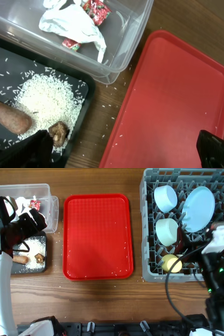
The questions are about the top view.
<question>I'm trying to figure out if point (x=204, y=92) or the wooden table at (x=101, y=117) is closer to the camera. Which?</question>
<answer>the wooden table at (x=101, y=117)</answer>
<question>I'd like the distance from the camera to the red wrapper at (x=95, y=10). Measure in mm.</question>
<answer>314 mm</answer>
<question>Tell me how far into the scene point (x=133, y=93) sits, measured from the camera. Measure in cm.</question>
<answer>34.4 cm</answer>
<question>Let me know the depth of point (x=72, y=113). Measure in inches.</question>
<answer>12.0 in</answer>
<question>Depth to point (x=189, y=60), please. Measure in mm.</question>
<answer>391 mm</answer>
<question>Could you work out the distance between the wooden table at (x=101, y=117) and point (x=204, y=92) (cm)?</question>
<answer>28.6 cm</answer>
